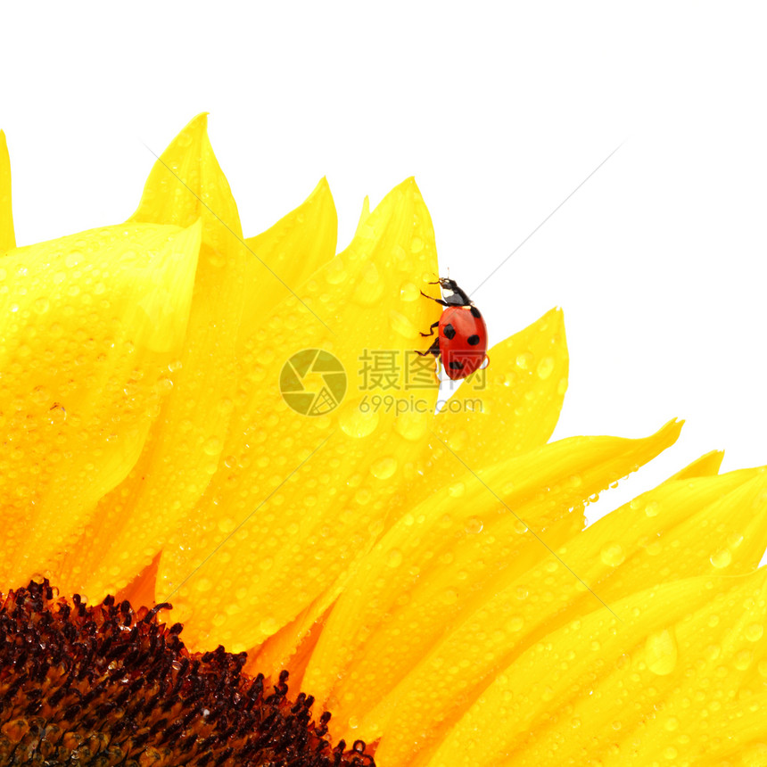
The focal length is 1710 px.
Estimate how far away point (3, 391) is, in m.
0.119
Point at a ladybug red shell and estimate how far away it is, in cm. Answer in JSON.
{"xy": [457, 333], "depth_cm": 12.9}
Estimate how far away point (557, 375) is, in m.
0.128
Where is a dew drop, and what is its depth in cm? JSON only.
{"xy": [661, 652], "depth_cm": 11.9}
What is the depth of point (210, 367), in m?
0.125
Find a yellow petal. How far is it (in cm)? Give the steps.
Position in the image: (191, 379)
Edge pixels: (123, 586), (205, 122)
Span in the image = √((205 − 123)² + (586 − 122)²) = 471 px
Actual span ≈ 3.5 cm
Depth = focal length × actual span / span in the image = 1710 × 3.5 / 471 = 12.7 cm
